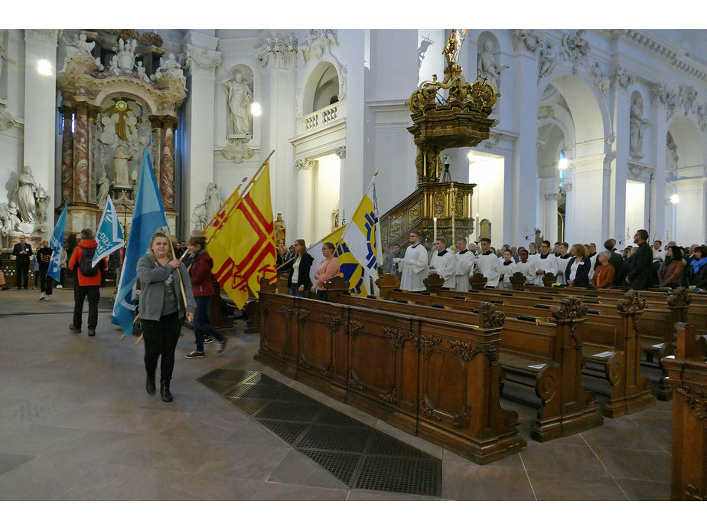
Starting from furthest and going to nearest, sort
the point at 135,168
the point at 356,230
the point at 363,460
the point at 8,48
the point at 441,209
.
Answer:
the point at 135,168 → the point at 8,48 → the point at 441,209 → the point at 356,230 → the point at 363,460

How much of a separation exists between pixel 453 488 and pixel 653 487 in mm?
1247

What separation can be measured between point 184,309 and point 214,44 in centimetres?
1781

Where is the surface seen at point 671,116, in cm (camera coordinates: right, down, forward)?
(1513, -706, 2242)

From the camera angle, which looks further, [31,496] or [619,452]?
[619,452]

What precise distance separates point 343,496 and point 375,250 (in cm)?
453

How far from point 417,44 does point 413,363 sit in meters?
11.6

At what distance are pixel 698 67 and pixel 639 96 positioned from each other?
5855mm

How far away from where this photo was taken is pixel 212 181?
19.2 m

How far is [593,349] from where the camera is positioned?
15.6 ft

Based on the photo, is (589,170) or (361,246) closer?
(361,246)

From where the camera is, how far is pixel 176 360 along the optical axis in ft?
20.2

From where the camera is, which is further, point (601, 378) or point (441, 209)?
point (441, 209)

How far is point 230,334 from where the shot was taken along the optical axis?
309 inches

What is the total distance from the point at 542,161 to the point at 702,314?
77.5 feet

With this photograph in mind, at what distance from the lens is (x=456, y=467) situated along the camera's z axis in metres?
3.21

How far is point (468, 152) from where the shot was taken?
13500mm

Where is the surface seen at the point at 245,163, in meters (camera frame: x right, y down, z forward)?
(-4.43, -4.20, 19.44)

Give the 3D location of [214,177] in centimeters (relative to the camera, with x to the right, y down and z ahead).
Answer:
(-577, -365, 1956)

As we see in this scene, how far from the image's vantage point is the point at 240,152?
19312 mm

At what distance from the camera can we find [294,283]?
9.80 m

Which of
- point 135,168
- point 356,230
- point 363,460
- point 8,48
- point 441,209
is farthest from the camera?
point 135,168

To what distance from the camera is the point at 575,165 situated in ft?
66.2
